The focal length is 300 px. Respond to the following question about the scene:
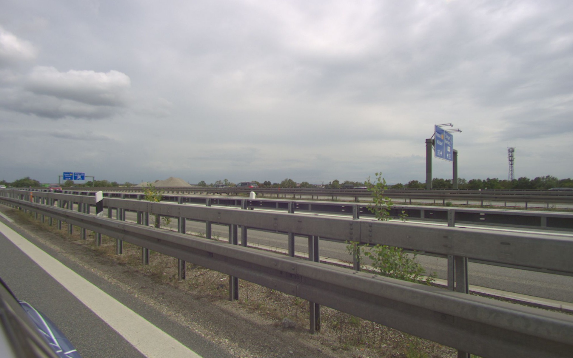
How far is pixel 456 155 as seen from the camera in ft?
158

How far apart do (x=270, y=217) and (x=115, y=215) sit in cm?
710

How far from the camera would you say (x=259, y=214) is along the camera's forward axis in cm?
1373

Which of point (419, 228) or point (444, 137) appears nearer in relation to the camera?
point (419, 228)

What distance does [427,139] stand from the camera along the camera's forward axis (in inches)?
1464

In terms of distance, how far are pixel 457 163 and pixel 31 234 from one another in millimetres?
53224

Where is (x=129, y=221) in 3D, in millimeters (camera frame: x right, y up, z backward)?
(-5723, -1574, -11187)

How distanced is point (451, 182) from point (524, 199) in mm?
35867

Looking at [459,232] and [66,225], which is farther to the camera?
[66,225]

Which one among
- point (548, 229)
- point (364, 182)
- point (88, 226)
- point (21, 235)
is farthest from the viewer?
point (88, 226)

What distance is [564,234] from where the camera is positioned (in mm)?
1699

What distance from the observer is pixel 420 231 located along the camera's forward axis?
8.68 m

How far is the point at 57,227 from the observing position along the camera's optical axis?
377 inches

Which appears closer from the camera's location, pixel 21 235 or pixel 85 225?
pixel 21 235

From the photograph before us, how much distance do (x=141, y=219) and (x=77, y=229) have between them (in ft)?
8.13

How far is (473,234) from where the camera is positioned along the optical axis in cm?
808

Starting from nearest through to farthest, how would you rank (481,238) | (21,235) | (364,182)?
(364,182) → (481,238) → (21,235)

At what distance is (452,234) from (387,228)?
180 cm

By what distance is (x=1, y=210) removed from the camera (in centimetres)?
1508

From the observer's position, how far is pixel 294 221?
36.5 ft

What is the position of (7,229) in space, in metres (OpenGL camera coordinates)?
(-8.27, -1.52, -8.98)

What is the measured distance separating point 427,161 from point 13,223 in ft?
127

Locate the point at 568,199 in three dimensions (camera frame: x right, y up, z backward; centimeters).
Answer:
(1401, -102, -1454)
